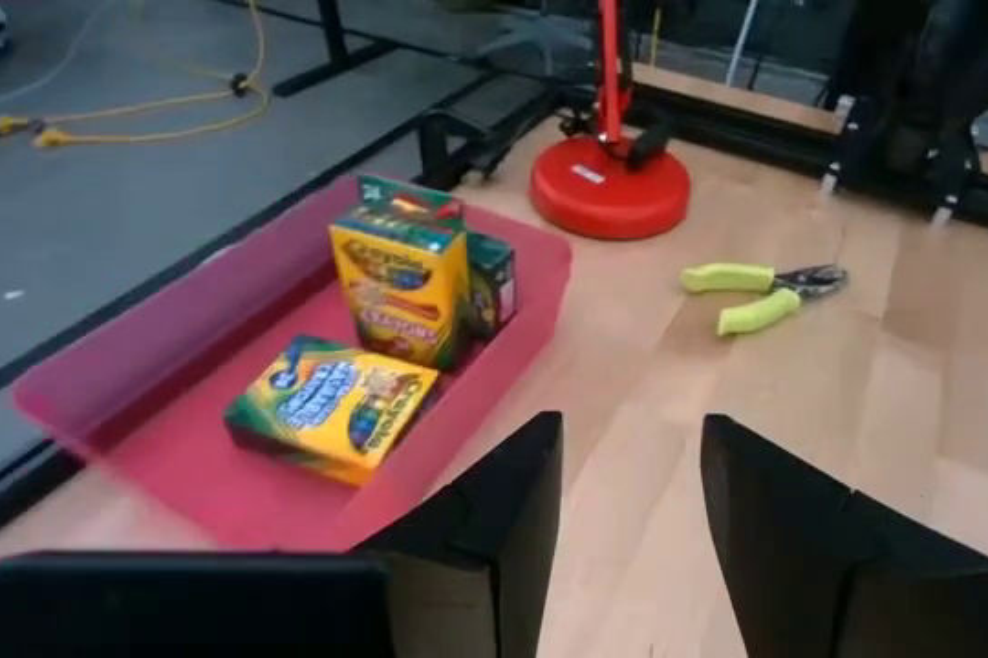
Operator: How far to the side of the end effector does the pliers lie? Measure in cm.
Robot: right 16.1
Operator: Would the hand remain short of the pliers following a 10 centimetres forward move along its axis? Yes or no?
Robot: yes
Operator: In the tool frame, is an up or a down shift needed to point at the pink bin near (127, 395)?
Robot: down
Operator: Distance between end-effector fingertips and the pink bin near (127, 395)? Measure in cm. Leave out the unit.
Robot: 35.0
